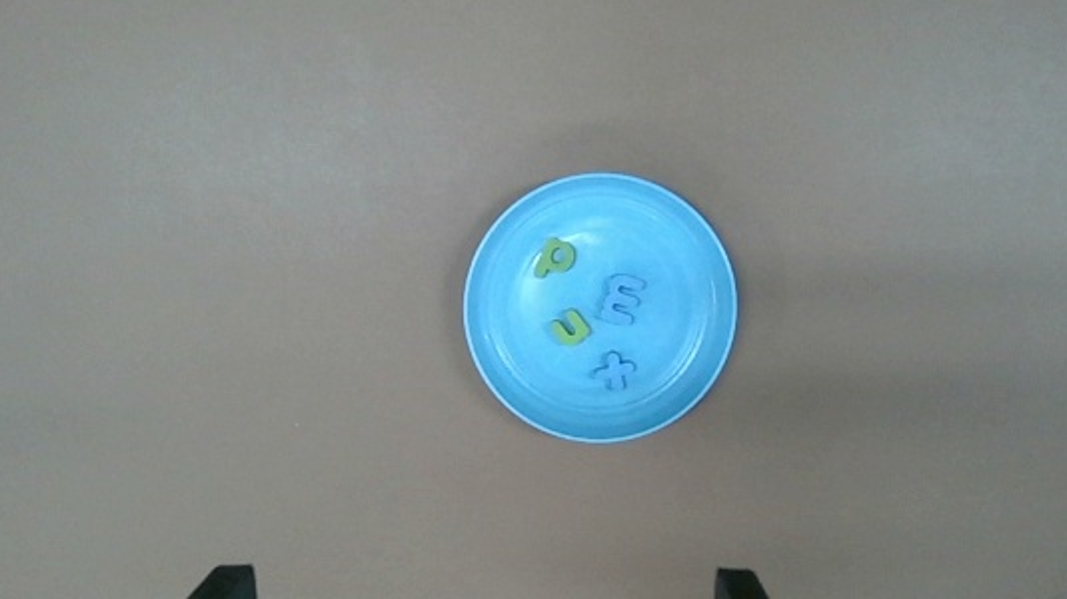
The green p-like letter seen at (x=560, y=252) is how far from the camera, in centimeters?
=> 58.3 centimeters.
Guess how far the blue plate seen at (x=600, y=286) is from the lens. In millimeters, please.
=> 586 millimeters.
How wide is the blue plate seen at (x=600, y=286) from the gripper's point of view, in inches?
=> 7.9 inches.
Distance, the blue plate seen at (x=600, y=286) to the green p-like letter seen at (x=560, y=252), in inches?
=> 1.6 inches.
